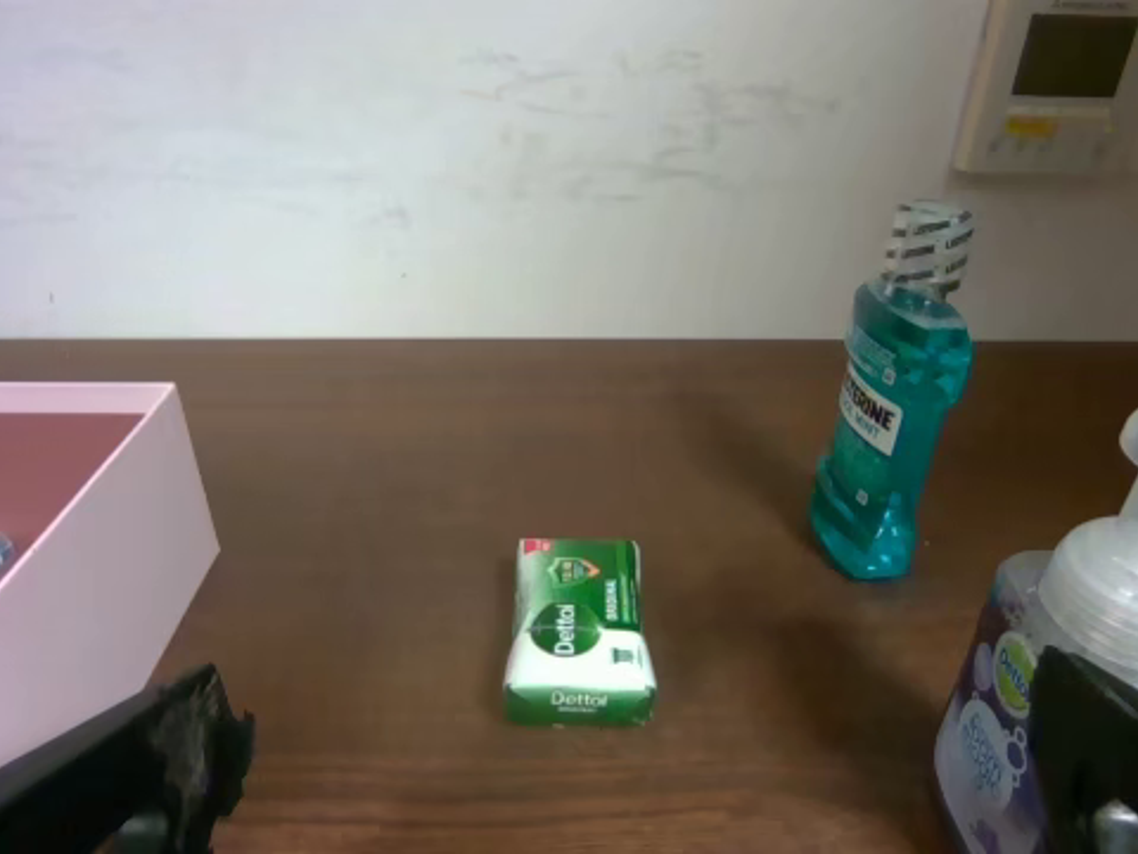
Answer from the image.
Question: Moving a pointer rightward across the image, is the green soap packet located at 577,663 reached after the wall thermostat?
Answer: No

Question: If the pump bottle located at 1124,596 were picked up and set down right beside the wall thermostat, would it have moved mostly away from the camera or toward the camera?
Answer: Away from the camera

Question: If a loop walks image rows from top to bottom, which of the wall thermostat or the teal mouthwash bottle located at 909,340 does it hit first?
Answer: The wall thermostat

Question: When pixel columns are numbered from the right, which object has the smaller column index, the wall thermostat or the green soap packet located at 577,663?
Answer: The wall thermostat

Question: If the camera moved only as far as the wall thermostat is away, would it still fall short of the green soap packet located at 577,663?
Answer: No

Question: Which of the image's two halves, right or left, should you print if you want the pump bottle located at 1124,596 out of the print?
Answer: Left

